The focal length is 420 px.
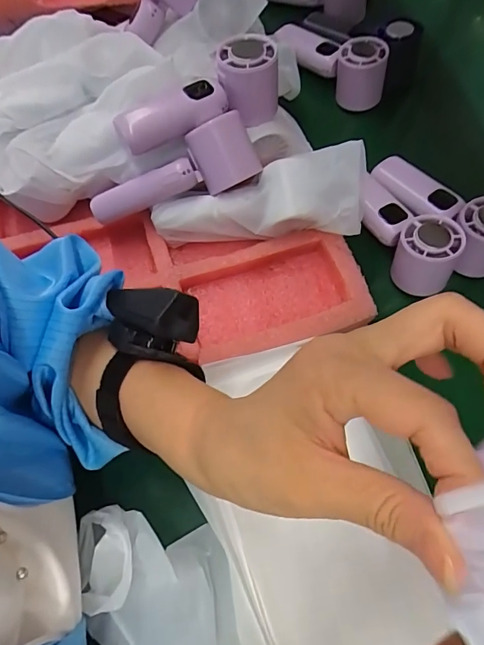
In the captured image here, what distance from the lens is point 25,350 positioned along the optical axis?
0.822 feet

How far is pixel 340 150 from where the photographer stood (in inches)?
13.48

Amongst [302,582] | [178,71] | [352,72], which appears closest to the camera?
[302,582]

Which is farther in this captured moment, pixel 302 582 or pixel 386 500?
pixel 302 582

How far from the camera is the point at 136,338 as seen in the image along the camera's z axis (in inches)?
9.86

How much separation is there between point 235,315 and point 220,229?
0.08 meters

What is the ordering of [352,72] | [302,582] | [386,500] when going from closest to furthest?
[386,500] < [302,582] < [352,72]

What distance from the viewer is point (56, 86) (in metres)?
0.38

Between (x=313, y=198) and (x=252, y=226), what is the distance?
6.1 centimetres

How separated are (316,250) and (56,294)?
238mm

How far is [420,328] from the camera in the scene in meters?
0.16

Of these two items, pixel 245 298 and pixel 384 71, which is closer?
pixel 245 298

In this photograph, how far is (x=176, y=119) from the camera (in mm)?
356

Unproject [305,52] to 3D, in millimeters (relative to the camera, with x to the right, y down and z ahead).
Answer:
(69, -292, 456)

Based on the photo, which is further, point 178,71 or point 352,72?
point 352,72

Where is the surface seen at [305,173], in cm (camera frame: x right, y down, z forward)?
(5.3, -12.4, 35.2)

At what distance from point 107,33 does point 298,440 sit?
415mm

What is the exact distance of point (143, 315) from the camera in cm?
24.7

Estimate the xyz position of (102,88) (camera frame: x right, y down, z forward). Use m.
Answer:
(-0.123, -0.206, 0.371)

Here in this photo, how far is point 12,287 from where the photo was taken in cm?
25.2

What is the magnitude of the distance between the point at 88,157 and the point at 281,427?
325mm

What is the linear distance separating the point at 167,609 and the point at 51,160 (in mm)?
373

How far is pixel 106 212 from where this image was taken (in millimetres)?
387
